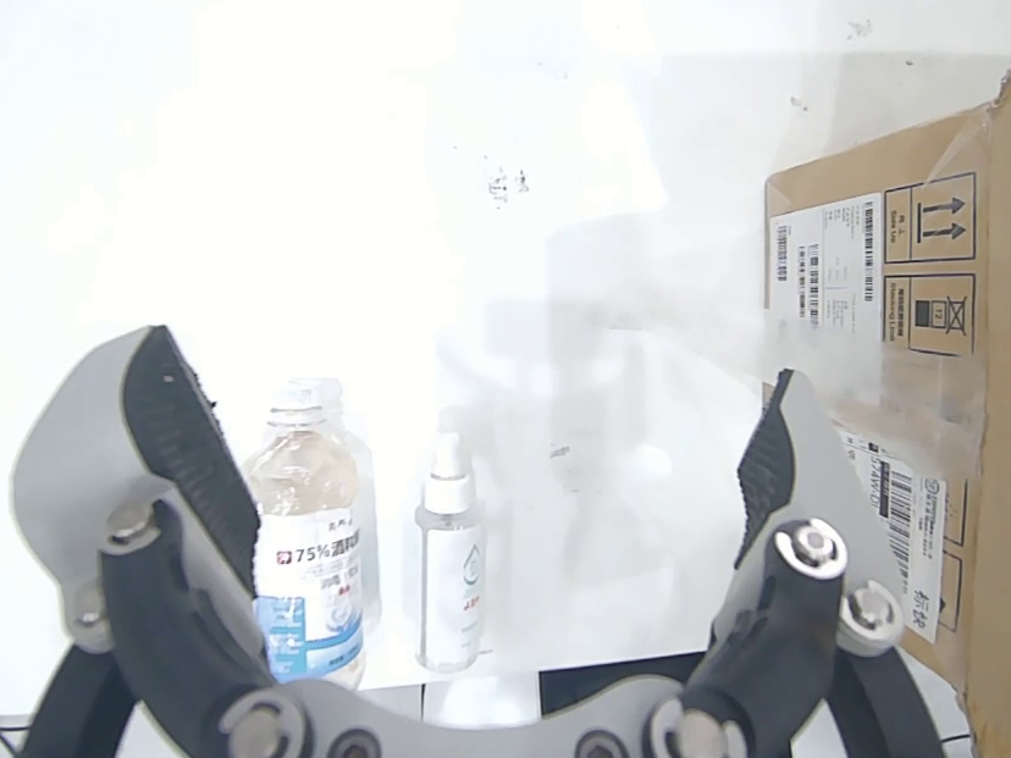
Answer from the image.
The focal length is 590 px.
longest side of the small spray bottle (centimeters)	15.4
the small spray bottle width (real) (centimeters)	3.8
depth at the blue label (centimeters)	30.1
